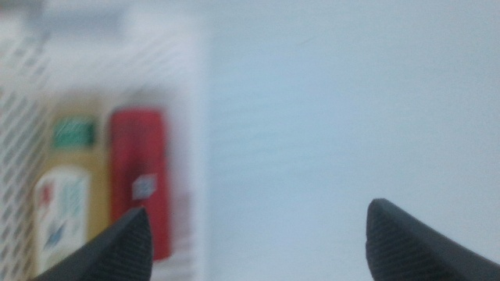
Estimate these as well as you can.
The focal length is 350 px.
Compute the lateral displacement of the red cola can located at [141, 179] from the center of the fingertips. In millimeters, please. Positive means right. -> -99
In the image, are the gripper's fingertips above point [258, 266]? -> yes
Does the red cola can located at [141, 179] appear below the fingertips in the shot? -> no
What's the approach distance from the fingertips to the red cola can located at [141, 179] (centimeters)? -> 18.0
